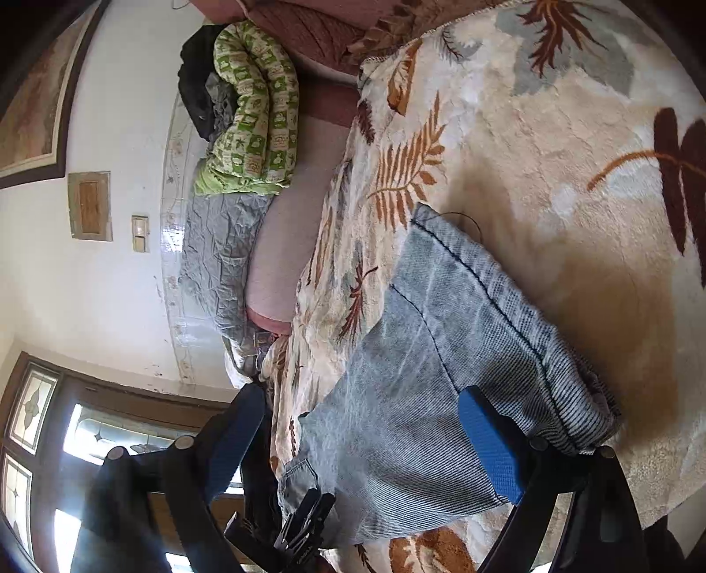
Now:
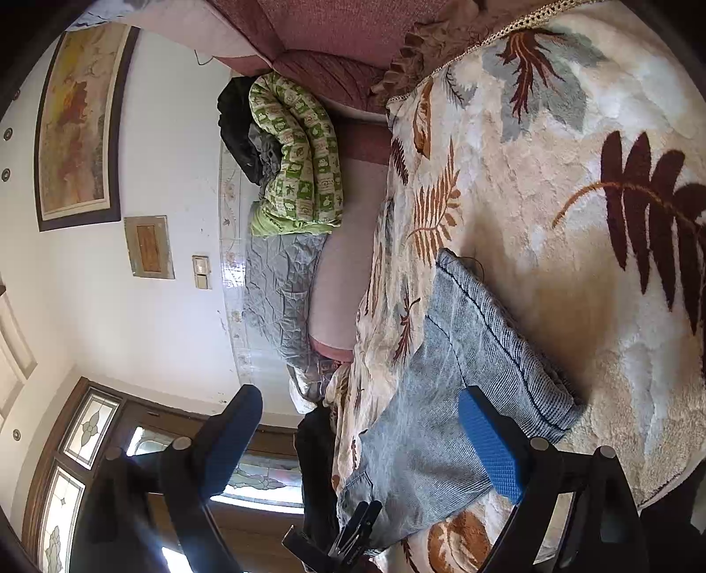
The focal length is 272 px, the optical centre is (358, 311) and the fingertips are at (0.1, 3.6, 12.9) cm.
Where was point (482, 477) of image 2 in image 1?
[476, 499]
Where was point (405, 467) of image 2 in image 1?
[357, 467]
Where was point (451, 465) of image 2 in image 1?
[426, 477]
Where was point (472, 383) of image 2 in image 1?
[459, 375]
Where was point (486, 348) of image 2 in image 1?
[487, 330]
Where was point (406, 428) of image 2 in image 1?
[358, 420]
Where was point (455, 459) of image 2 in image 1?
[433, 471]
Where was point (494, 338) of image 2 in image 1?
[502, 317]
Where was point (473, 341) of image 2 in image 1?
[462, 319]
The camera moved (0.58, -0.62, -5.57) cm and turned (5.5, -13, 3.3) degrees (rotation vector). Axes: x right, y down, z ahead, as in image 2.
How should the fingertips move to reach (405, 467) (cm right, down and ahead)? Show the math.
Match in image 1: (357, 467)
Lens distortion: too large to triangulate
Estimated depth ≈ 25.1 cm
Right of the camera ≈ 5.0 cm
Down from the camera ≈ 16.6 cm
From the fingertips = (right, down, depth) - fingertips = (5.0, 16.6, 25.1) - (0.1, 3.6, 12.9) = (4.9, 13.0, 12.2) cm
Between the fingers? no
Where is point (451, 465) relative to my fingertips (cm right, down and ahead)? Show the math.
Match in image 1: (426, 477)
Lens distortion: noticeable, but triangulation still works here
Without the rotation = (426, 477) rotated by (-5.5, 13, -3.3) degrees = (517, 527)
Parallax in x = 517 - 451 = 66 px
Pixels from centre = 517 - 358 = 159 px
Depth = (focal length · move right - pixels from centre · move ahead) / parallax = (272 · 0.58 - 159 · (-5.57)) / 66 = (157.76 - (-885.63)) / 66 = 1043.39 / 66 = 15.8 cm
Right of the camera ≈ 6.4 cm
Down from the camera ≈ 10.7 cm
From the fingertips = (right, down, depth) - fingertips = (6.4, 10.7, 15.8) - (0.1, 3.6, 12.9) = (6.3, 7.1, 2.9) cm
Between the fingers? no
